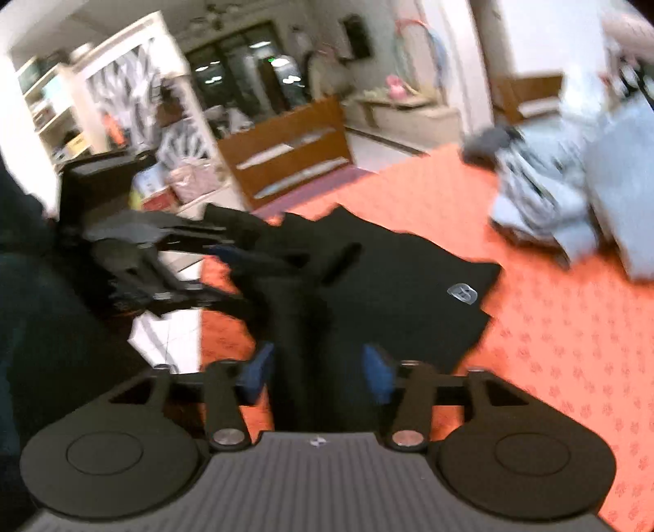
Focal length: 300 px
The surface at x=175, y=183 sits 208 centimetres from the camera.
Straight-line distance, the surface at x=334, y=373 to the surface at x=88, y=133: 252 centimetres.
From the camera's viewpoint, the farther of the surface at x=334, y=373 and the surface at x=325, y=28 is the surface at x=325, y=28.
